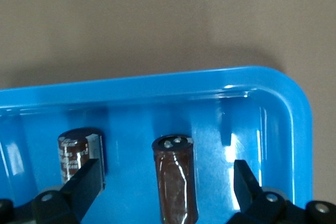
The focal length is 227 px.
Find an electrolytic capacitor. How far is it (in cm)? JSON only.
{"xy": [177, 180], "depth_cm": 14.8}
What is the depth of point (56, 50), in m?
0.174
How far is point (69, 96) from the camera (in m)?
0.146
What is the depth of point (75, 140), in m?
0.155
